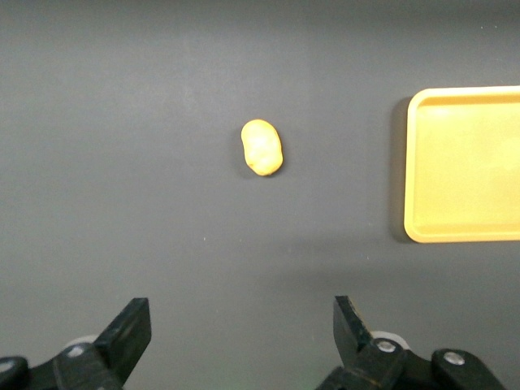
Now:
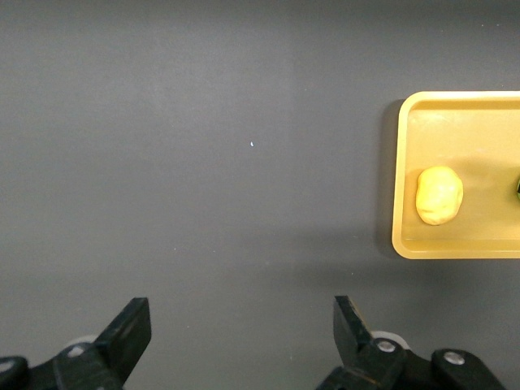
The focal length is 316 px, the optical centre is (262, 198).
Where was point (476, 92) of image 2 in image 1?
[478, 88]
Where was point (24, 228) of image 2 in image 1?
[67, 223]
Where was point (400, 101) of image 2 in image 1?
[408, 98]
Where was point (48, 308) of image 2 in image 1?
[88, 296]
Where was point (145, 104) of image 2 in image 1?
[176, 107]
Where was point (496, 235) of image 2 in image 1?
[501, 220]
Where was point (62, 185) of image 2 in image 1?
[101, 183]
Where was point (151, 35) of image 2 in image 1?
[181, 44]
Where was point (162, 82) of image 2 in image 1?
[192, 86]
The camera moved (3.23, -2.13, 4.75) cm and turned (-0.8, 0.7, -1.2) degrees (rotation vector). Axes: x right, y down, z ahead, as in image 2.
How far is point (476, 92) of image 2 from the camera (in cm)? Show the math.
Same point in image 1: (478, 88)
Lens distortion: small
Corrected for the turn = (478, 88) rotated by (0.8, -0.7, 1.2) degrees = (476, 88)
Parallax in y = 88 - 92 = -4 px, too small to triangulate
Estimated depth ≈ 47.3 cm
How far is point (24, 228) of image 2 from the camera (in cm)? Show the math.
Same point in image 1: (67, 223)
Lens distortion: small
Corrected for the turn = (67, 223) rotated by (0.8, -0.7, 1.2) degrees = (61, 215)
Parallax in x = 61 - 24 = 37 px
Pixels from centre = 61 - 262 = -201 px
Depth = (focal length * move right - pixels from centre * move ahead) / parallax = (316 * 3.23 - (-201) * 4.75) / 37 = (1020.68 - (-954.75)) / 37 = 1975.43 / 37 = 53.4 cm
